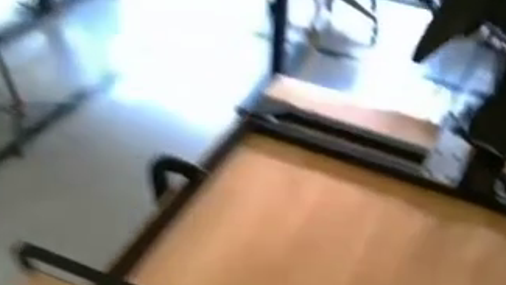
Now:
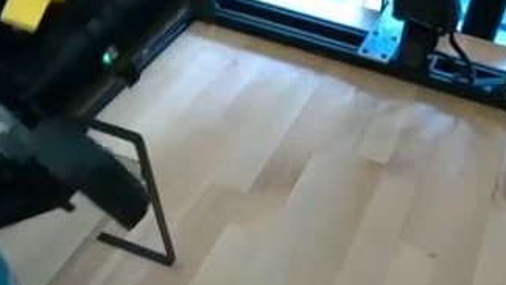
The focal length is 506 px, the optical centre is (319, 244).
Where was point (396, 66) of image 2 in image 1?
[462, 189]
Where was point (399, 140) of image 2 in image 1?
[474, 275]
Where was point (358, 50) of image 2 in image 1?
[421, 170]
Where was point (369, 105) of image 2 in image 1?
[438, 231]
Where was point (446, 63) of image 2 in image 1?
out of view
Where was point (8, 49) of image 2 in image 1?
out of view
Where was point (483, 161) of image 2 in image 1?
out of view
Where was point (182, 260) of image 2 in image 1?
out of view
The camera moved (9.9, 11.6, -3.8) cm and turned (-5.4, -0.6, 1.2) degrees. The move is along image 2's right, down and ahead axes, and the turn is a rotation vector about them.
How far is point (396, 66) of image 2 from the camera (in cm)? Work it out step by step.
In image 1: (462, 189)
Lens distortion: small
With the camera's turn undone = (462, 189) rotated by (5.4, 0.6, -1.2) degrees = (468, 137)
Disparity in x = 468 − 396 = 72 px
Pixels from centre = 468 − 319 = 149 px
Depth = (focal length × move right − pixels from centre × move ahead) / disparity = (506 × 9.9 − 149 × (-3.8)) / 72 = (5009.4 − (-566.2)) / 72 = 5575.6 / 72 = 77.4 cm
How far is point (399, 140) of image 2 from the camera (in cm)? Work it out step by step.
In image 1: (474, 275)
Lens distortion: small
With the camera's turn undone = (474, 275) rotated by (5.4, 0.6, -1.2) degrees = (480, 224)
Disparity in y = 224 − 140 = 84 px
Pixels from centre = 224 − 244 = -20 px
Depth = (focal length × move down − pixels from centre × move ahead) / disparity = (506 × 11.6 − (-20) × (-3.8)) / 84 = (5869.6 − 76) / 84 = 5793.6 / 84 = 69.0 cm
